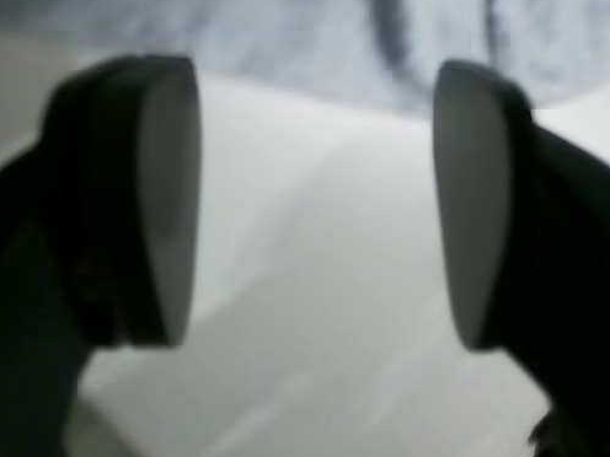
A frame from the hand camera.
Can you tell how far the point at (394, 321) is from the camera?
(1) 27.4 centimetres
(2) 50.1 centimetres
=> (1) 27.4 centimetres
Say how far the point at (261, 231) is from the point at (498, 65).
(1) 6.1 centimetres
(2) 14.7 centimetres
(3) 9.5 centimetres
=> (3) 9.5 centimetres
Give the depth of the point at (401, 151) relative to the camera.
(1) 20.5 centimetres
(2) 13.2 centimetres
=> (1) 20.5 centimetres
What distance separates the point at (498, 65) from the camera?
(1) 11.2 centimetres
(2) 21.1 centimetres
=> (2) 21.1 centimetres
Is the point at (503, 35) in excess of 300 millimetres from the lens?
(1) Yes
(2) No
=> (2) No
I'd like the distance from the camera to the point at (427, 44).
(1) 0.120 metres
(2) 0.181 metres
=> (2) 0.181 metres
